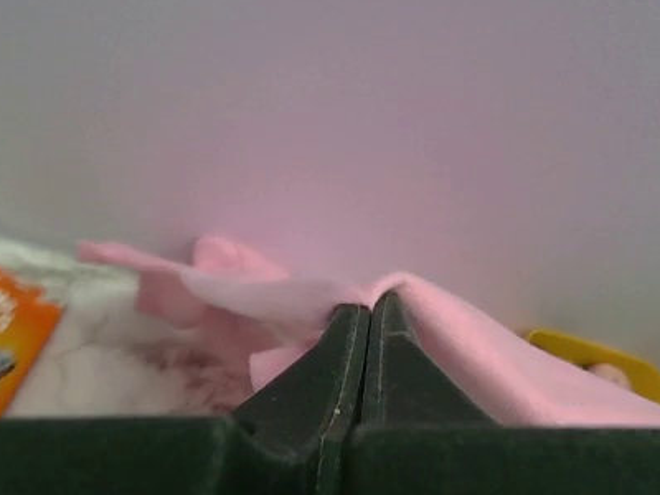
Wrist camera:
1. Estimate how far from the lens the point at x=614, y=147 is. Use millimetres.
589
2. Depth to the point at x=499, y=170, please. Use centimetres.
61.3
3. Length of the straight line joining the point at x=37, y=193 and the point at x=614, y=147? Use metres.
0.546
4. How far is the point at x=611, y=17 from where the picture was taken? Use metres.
0.478
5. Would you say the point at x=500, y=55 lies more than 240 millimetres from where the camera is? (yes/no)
Yes
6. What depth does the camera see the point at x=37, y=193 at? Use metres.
0.631
